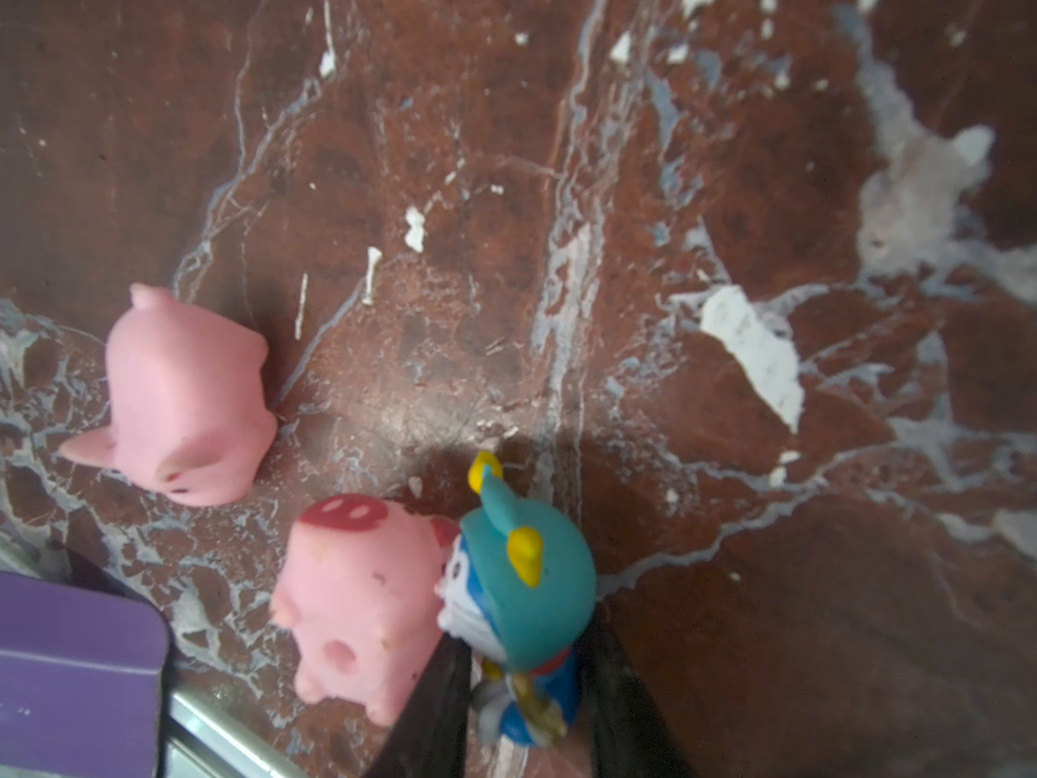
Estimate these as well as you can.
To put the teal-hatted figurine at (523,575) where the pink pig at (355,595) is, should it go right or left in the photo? left
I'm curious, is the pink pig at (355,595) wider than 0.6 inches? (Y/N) Y
